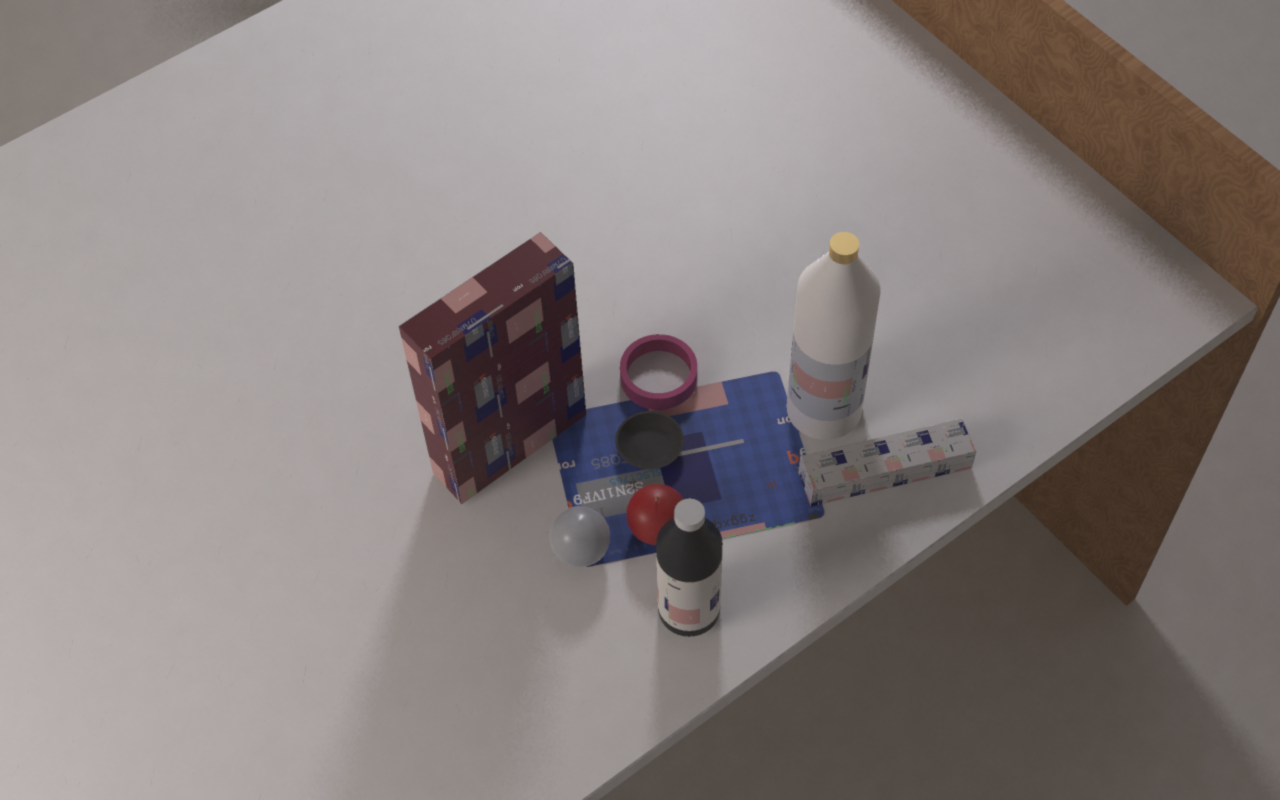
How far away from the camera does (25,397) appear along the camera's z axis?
82.48 inches

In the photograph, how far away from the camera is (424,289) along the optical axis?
217.0 cm

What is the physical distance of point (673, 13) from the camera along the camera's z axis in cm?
241.7

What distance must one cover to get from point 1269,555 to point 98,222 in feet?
6.108

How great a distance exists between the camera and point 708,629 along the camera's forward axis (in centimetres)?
190.8

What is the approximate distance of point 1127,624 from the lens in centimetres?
277.2

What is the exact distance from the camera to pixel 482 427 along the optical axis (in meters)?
1.917

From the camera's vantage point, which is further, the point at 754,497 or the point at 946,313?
the point at 946,313

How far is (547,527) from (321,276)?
1.511 feet

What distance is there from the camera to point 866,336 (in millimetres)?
1886

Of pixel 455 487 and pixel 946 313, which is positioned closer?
pixel 455 487

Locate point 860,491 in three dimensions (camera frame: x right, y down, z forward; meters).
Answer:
(0.249, 0.103, 1.990)

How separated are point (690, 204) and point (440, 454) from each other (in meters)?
0.508

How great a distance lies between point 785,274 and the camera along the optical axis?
2.170 metres

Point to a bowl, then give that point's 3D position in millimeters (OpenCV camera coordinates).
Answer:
[649,440], at (11, 47, 2038)

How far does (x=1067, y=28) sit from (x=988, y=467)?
55.8 cm

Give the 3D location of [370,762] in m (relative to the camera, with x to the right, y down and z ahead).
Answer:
(-0.281, 0.378, 1.837)

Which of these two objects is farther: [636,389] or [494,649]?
[636,389]
